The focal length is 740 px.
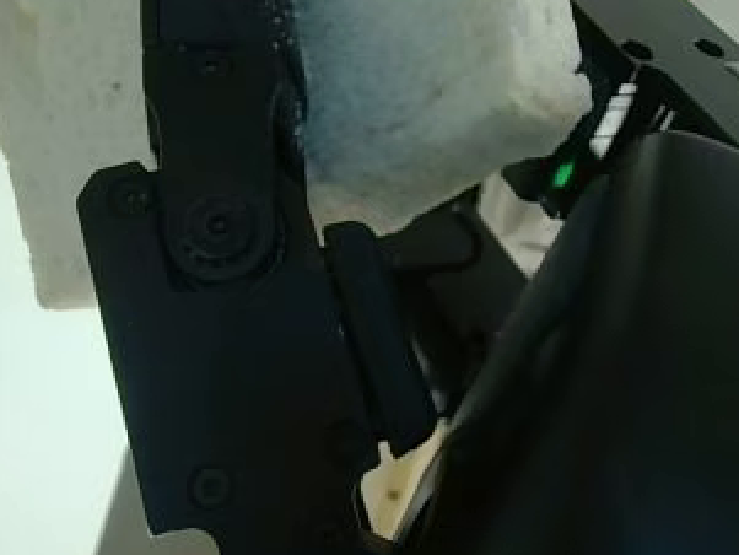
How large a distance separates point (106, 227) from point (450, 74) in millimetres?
46

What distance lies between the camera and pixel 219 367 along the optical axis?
0.248 ft

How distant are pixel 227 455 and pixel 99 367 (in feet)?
1.66

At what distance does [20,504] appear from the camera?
50.4cm

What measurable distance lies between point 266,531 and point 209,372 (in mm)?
17

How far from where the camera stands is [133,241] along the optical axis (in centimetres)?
7.9

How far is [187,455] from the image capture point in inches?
2.90

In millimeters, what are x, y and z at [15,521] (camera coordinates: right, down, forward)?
(-237, 164, 506)

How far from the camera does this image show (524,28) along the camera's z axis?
3.64 inches

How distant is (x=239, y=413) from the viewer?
2.93 inches

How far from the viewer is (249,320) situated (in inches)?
3.01

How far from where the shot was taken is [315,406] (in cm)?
7.4

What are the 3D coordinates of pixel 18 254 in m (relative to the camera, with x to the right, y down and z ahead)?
(-0.204, -0.013, 0.444)

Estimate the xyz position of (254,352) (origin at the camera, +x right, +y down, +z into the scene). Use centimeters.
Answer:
(-1.2, 0.8, 7.6)

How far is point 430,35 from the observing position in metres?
0.10
